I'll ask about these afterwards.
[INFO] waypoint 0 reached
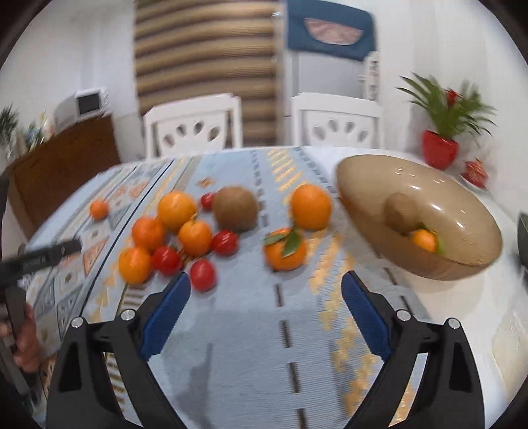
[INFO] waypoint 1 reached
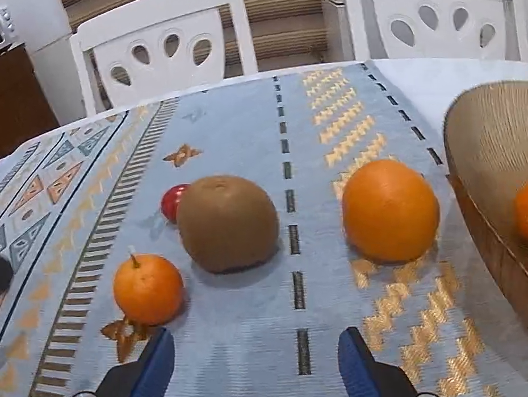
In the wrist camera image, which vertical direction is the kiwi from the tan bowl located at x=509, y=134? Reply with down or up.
Down.
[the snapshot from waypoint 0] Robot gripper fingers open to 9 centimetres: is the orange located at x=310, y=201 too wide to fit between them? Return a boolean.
False
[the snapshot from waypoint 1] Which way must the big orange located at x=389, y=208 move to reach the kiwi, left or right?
Left.
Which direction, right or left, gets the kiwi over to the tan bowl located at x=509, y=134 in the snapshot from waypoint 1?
Right.
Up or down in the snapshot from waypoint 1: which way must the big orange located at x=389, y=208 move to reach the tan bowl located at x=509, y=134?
Up.
